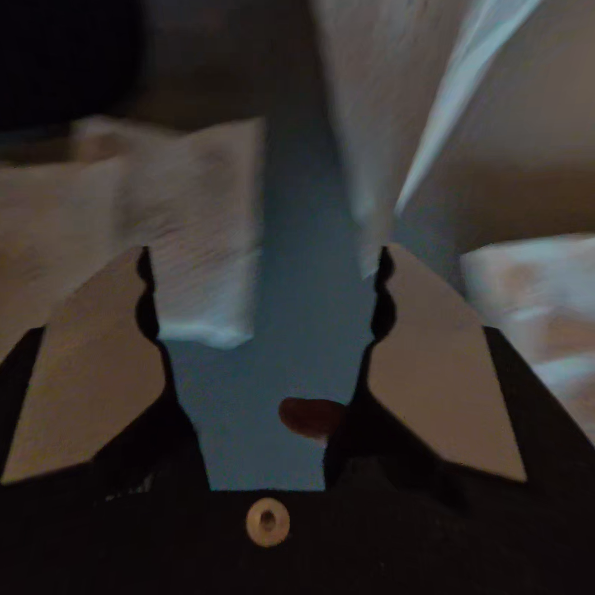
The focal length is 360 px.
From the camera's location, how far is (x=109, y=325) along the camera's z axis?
0.084 m

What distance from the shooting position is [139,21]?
0.612 ft

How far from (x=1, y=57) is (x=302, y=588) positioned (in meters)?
0.260

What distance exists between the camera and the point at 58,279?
0.165 meters

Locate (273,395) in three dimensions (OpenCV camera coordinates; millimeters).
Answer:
(-13, 48, 185)

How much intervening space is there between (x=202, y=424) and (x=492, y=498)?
0.146 metres

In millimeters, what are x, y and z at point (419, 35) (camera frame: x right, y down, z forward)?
(29, -64, 86)

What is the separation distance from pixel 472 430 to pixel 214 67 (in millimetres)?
216

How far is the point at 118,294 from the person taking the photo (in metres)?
0.093

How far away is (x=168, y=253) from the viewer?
0.548 ft

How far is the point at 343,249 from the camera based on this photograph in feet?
0.636

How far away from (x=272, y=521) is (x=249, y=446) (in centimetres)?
13.5

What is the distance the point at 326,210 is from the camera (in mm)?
195

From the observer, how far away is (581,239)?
0.181 m

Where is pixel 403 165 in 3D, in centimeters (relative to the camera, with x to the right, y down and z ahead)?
(3.2, -4.1, 11.2)

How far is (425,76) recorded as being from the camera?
0.089 meters
